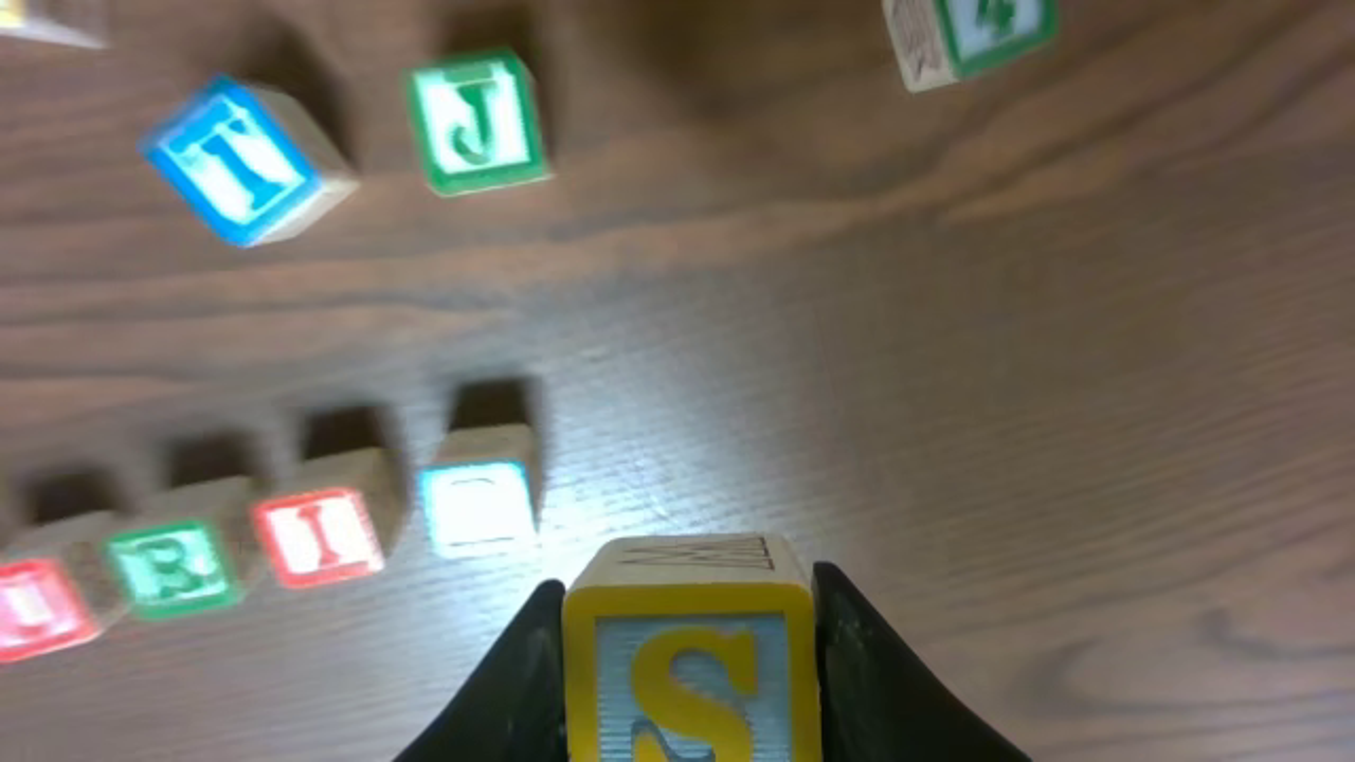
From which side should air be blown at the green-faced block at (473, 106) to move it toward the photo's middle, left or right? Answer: Left
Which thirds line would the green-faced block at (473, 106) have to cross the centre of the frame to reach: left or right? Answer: Right
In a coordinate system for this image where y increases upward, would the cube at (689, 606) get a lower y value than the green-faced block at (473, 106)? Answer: Yes
